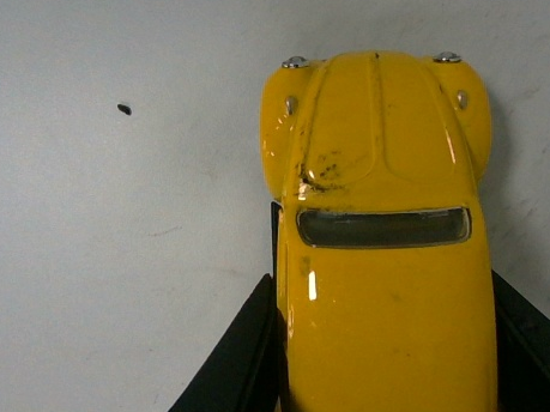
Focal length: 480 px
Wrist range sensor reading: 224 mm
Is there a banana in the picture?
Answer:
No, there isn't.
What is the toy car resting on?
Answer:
A pale, whitish-grey surface.
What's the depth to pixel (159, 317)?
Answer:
Pixel (159, 317) sits about 12.0 centimetres away.
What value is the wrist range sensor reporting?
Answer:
224 mm
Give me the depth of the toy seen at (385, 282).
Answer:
About 7.8 centimetres.
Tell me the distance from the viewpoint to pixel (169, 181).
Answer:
I'd estimate 11.8 centimetres.
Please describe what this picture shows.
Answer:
A yellow toy car with some dark scuff marks sits on a pale surface, seen from above, with black gripper fingers on either side of it.
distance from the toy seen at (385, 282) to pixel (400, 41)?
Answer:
~6.2 centimetres
